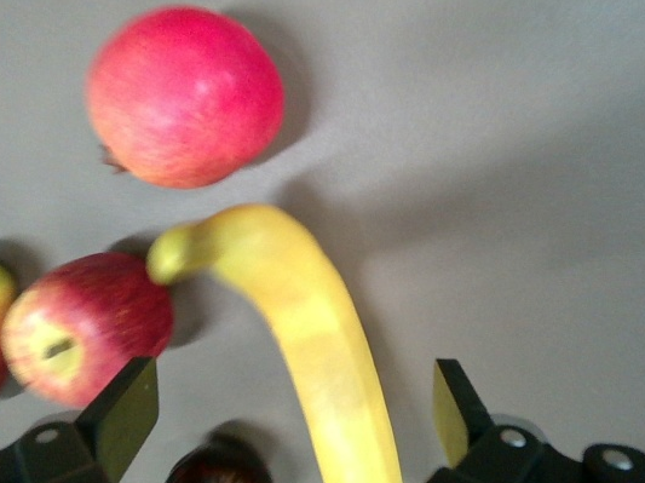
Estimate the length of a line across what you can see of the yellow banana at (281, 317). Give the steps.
Physical size ≈ 14.4 cm
Opposite edges: (202, 221), (399, 460)
Size in the image = √((399 − 202)² + (460 − 221)²) = 310 px
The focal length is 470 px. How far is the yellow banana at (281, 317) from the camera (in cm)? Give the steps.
Distance from the camera = focal length × physical size / size in the image = 470 × 14.4 / 310 = 21.8 cm
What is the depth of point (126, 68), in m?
0.168
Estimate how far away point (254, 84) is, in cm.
17.9
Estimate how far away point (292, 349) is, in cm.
21.0
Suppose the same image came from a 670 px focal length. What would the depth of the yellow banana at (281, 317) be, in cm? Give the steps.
Distance from the camera = focal length × physical size / size in the image = 670 × 14.4 / 310 = 31.1 cm
